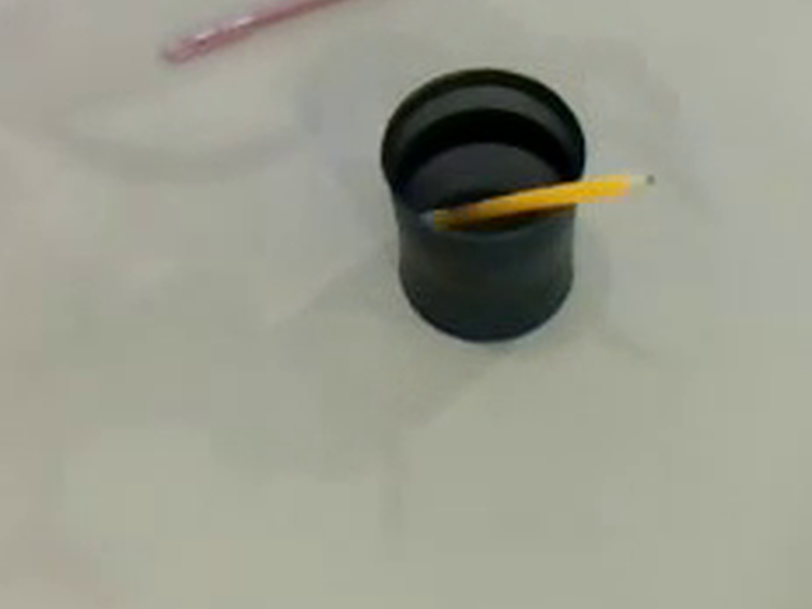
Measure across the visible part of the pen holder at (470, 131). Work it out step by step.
Physical span: about 12.0 cm
Opposite edges: (483, 71), (483, 341)
Apparent span = 341 - 71 = 270 px
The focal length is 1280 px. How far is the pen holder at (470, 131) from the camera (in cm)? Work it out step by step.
Distance = focal length * physical span / apparent span = 1280 * 12.0 / 270 = 56.9 cm
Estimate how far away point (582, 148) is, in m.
0.51
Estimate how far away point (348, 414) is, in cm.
56.9
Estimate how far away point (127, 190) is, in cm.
60.5
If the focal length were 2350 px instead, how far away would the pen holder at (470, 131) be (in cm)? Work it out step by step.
Distance = focal length * physical span / apparent span = 2350 * 12.0 / 270 = 104.4 cm
